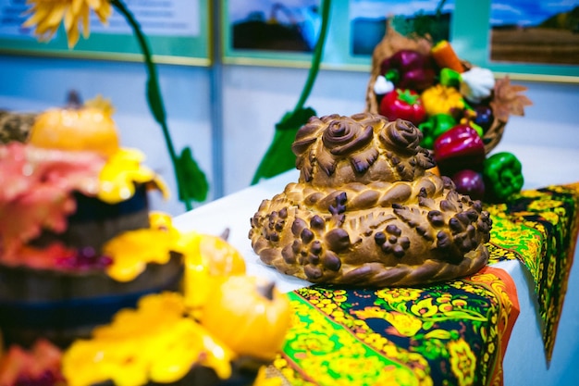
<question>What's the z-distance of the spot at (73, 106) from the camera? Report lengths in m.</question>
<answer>0.925 m from the camera.</answer>
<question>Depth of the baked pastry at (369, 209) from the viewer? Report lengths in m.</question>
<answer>Somewhere near 1.264 m.</answer>
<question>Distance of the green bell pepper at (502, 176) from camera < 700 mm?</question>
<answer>no</answer>
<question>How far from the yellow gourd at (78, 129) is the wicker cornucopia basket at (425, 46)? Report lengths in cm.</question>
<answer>Around 102.7 cm, point to point.</answer>
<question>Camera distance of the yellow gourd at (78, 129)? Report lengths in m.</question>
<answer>Its depth is about 0.916 m.</answer>
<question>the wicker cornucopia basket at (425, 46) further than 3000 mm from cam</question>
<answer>no</answer>
